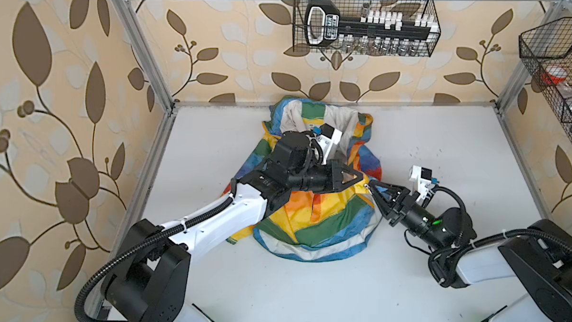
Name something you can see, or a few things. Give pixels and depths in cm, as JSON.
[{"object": "rainbow coloured jacket white lining", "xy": [340, 224], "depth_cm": 91.8}, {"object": "red lidded clear container", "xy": [556, 75], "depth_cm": 81.7}, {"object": "black white tool in basket", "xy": [324, 23], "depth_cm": 84.4}]
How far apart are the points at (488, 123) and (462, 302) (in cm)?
61.4
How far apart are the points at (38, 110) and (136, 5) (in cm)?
42.9
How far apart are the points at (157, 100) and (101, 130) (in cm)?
33.0
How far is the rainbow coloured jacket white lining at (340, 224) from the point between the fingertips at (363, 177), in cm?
19.8
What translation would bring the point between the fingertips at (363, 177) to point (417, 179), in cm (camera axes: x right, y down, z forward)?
12.4, 0.4, 0.8
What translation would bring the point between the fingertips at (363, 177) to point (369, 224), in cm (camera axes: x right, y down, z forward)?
3.3, 13.3, 11.4
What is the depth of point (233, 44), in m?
1.08
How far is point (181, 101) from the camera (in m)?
1.26
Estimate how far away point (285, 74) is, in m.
1.17
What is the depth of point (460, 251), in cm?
65.3
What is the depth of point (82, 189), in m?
0.83
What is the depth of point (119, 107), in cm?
98.8
